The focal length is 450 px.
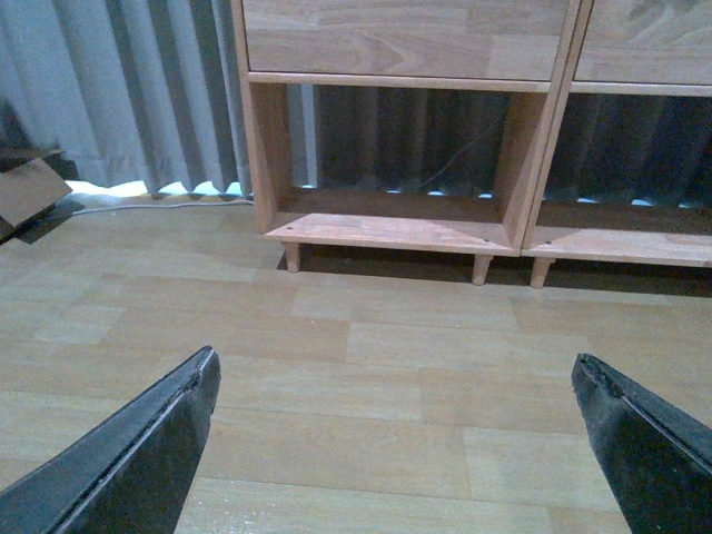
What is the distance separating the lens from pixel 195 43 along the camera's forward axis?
1073 millimetres

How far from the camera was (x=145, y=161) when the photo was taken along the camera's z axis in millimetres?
1276

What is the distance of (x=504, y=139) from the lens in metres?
1.08

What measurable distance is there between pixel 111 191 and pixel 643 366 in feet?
4.82

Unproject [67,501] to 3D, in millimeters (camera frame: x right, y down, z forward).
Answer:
(-39, 31, 59)

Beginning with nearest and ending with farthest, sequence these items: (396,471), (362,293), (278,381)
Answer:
(396,471)
(278,381)
(362,293)

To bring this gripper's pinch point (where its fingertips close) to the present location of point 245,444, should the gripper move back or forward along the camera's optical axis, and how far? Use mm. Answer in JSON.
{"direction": "forward", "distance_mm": 587}

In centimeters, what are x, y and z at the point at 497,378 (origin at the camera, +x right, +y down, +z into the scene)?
(26.2, 19.4, 81.5)

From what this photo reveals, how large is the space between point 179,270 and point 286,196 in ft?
1.09

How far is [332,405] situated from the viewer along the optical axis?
75.5 cm

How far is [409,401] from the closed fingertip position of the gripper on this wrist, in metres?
0.70

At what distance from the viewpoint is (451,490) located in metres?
0.64

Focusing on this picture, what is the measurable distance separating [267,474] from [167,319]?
43.2 cm

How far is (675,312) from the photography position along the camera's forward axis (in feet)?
3.22

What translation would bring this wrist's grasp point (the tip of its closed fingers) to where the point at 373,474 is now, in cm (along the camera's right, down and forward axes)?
(1.7, 27.5, 55.0)

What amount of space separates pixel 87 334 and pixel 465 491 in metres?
0.77

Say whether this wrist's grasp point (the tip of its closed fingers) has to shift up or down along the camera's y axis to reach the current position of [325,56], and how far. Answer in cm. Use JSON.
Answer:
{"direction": "up", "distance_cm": 42.1}

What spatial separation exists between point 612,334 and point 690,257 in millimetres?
277

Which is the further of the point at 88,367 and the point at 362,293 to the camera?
the point at 362,293

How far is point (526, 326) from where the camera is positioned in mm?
942

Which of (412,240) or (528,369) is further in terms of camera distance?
(412,240)

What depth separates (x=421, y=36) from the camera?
77.6 cm

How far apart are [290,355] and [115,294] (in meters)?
0.45

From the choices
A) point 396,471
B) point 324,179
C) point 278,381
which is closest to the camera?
point 396,471

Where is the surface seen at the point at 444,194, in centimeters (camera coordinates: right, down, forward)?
(24.5, -21.8, 122.4)

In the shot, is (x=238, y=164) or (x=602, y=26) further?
(x=238, y=164)

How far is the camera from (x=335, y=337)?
89.9cm
